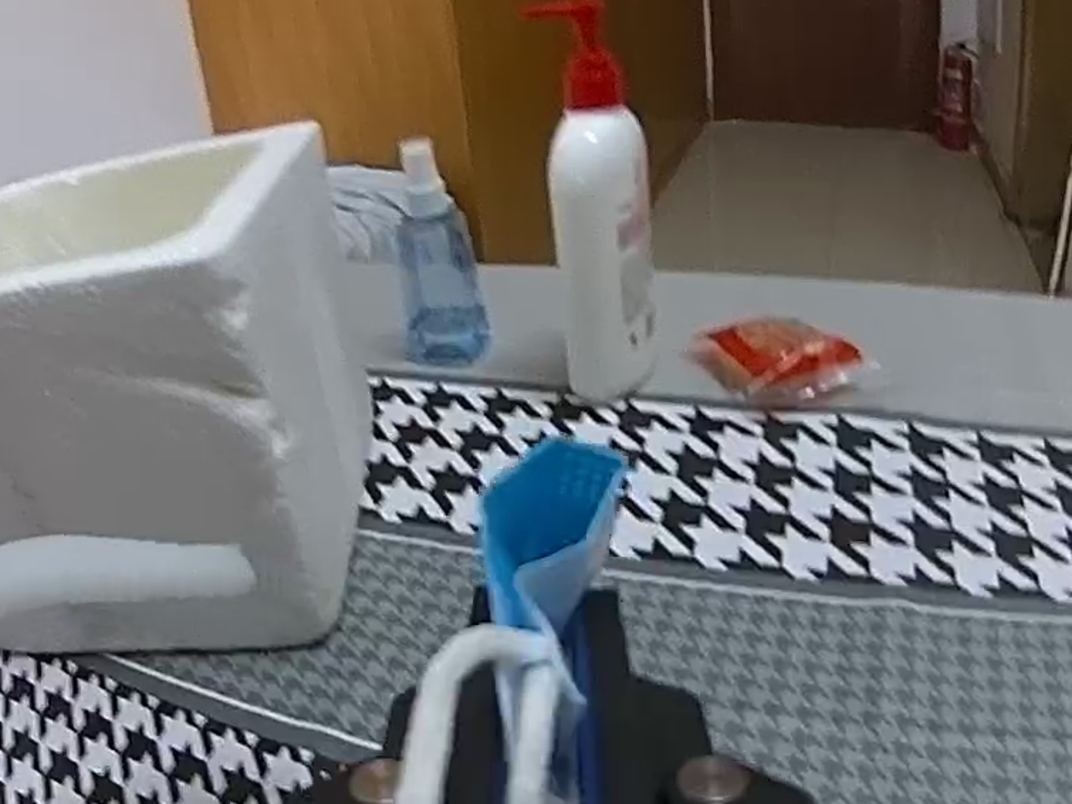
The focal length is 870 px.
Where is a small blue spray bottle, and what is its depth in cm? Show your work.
Location: (442, 296)
Opposite edges: (429, 139), (450, 364)
Apparent size = √((450 − 429)² + (364 − 139)²) = 226 px
Actual size ≈ 13.1 cm
Distance = focal length × actual size / apparent size = 870 × 13.1 / 226 = 50.4 cm
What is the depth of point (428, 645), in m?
0.316
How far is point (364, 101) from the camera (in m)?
1.553
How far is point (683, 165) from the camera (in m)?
3.277
